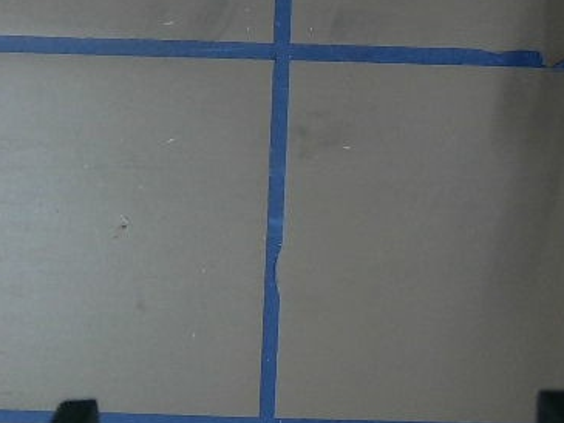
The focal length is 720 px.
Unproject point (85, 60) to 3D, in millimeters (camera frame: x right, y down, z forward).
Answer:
(-115, -88, 412)

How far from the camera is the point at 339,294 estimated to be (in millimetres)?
454

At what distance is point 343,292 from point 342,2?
0.582 ft

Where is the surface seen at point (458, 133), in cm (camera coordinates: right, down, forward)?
(10.5, -4.7, 43.0)

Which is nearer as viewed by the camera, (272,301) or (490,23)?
(490,23)

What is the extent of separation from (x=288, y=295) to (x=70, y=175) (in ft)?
0.50

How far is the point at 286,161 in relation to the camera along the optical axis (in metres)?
0.43

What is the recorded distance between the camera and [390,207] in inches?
17.35

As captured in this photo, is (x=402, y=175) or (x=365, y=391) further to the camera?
(x=365, y=391)

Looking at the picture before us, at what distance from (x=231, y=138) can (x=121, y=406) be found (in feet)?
0.62

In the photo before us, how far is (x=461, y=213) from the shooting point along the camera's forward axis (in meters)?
0.44

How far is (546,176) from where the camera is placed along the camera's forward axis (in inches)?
17.26

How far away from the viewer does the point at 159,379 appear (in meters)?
0.47

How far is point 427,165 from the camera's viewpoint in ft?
1.43

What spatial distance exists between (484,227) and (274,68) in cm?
16.1

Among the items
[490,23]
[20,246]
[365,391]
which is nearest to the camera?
[490,23]

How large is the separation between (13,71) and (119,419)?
231 millimetres

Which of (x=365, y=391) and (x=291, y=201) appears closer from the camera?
(x=291, y=201)

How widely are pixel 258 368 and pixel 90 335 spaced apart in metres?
0.11

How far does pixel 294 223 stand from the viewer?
44.1 cm

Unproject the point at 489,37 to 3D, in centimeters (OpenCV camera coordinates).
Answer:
(12.1, -10.1, 41.6)

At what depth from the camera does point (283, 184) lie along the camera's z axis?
0.43 meters

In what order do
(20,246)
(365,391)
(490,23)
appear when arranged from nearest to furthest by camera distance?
(490,23) → (20,246) → (365,391)
